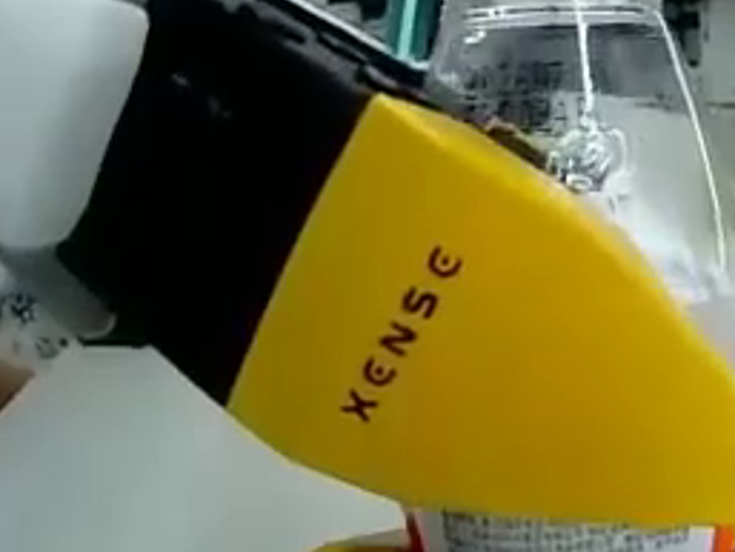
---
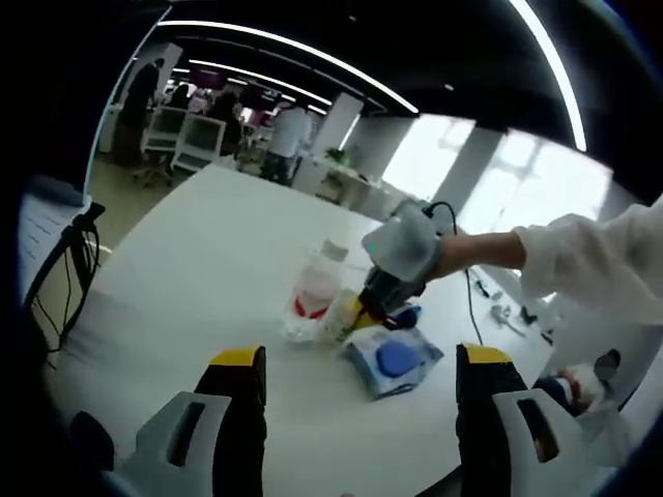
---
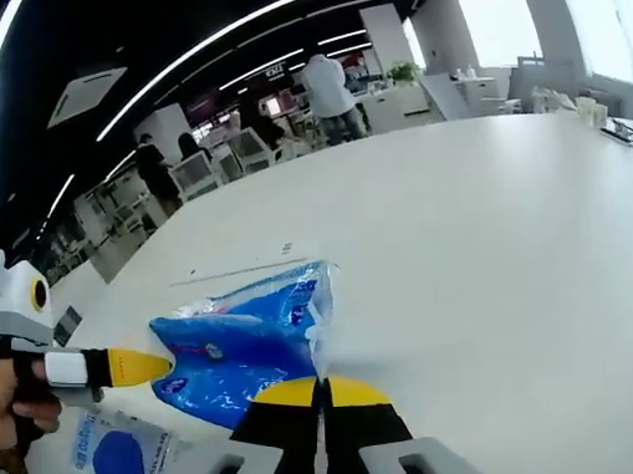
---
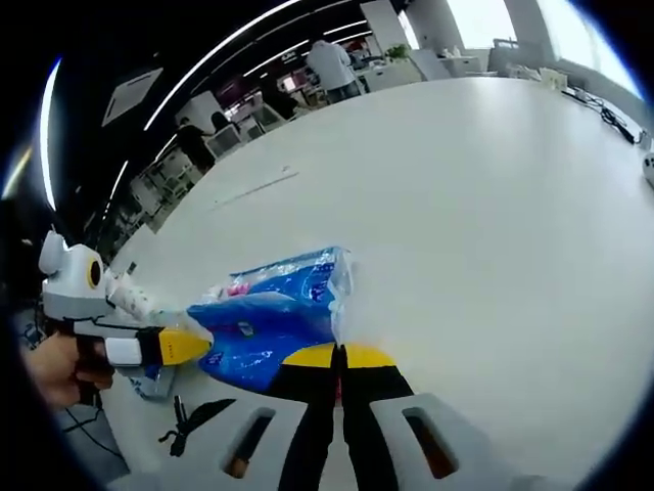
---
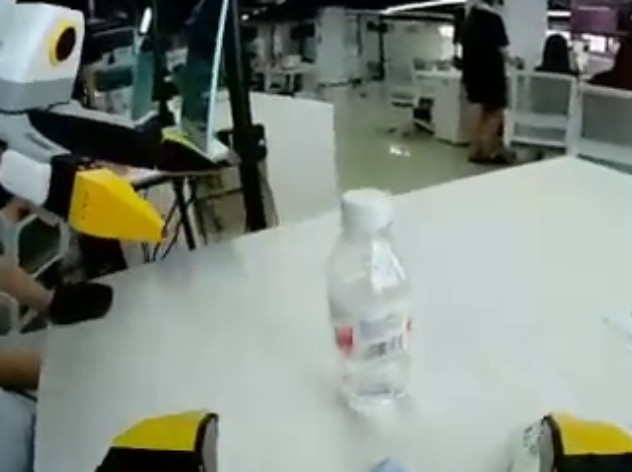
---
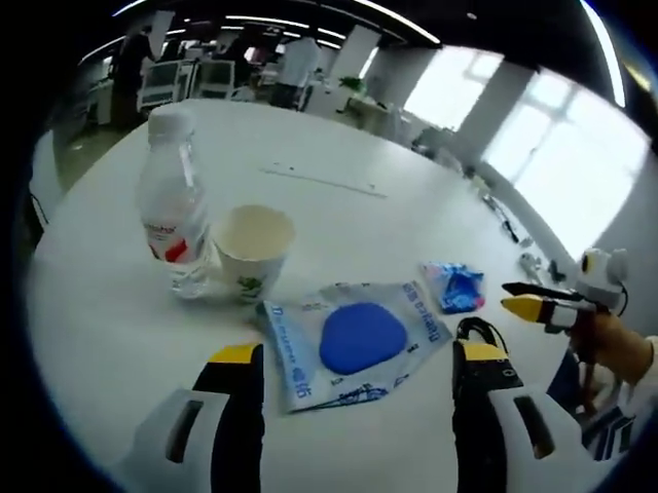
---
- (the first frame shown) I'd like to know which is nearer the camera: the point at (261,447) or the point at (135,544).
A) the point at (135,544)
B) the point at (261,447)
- A
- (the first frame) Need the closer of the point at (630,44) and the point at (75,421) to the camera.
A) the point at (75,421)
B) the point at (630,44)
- B
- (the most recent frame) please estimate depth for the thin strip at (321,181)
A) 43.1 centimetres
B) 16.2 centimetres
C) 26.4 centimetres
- A
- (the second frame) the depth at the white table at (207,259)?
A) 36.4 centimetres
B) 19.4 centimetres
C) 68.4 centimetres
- A
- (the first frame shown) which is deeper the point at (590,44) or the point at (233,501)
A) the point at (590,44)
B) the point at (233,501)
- B
